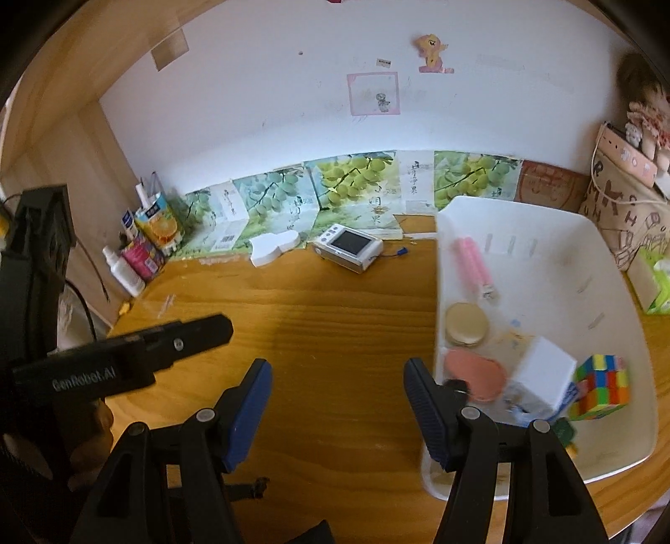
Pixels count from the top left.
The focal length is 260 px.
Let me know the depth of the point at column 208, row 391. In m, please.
I'd say 0.281 m.
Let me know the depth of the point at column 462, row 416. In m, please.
I'd say 0.072 m.
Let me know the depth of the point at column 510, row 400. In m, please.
I'd say 0.173 m.
